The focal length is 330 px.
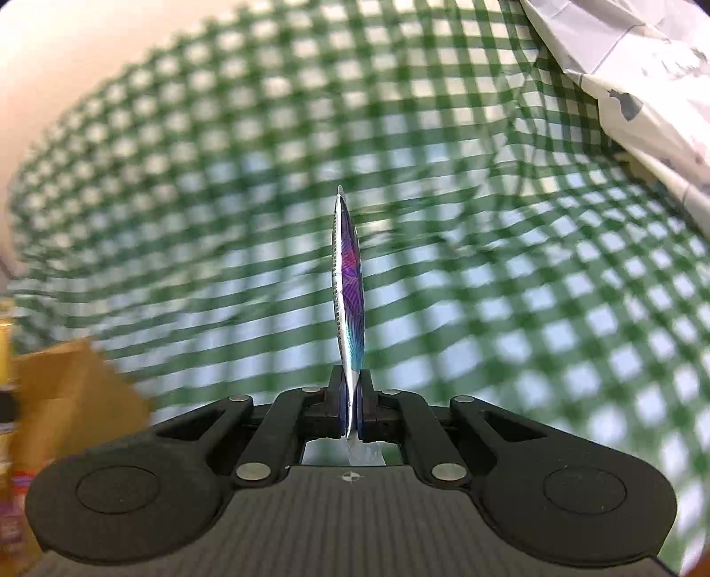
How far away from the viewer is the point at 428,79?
1.499 ft

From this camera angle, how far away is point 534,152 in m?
0.493

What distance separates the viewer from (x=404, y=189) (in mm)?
511

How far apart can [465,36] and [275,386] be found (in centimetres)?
62.6

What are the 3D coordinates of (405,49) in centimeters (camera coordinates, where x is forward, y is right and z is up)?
(43.5, 8.9, 40.9)

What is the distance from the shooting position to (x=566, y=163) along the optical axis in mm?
493

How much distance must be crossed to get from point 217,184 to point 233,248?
0.114 metres

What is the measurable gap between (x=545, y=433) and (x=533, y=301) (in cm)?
30.9

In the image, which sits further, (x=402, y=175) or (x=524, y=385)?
(x=402, y=175)

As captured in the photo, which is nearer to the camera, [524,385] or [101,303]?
[524,385]

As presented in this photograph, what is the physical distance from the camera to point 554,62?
0.432 m

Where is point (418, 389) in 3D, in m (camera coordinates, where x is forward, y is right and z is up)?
(0.298, 0.061, -0.086)

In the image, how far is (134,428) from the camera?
31.7cm

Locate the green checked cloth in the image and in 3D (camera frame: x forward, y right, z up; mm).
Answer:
(488, 275), at (377, 164, 25)

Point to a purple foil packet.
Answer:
[349, 284]

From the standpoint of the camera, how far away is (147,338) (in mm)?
465

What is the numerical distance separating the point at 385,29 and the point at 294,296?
1.521ft

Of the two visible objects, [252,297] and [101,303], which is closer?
[252,297]

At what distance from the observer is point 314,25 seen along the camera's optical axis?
1.346ft
